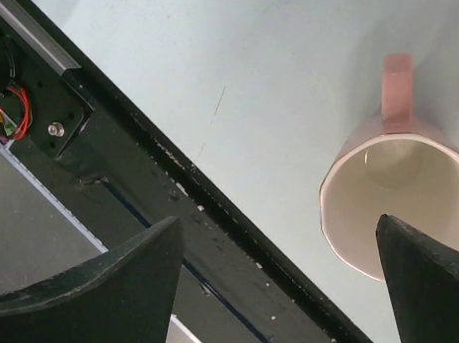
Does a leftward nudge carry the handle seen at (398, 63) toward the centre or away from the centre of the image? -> toward the centre
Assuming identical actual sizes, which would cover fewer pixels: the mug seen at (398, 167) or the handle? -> the mug
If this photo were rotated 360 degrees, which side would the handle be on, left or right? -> right
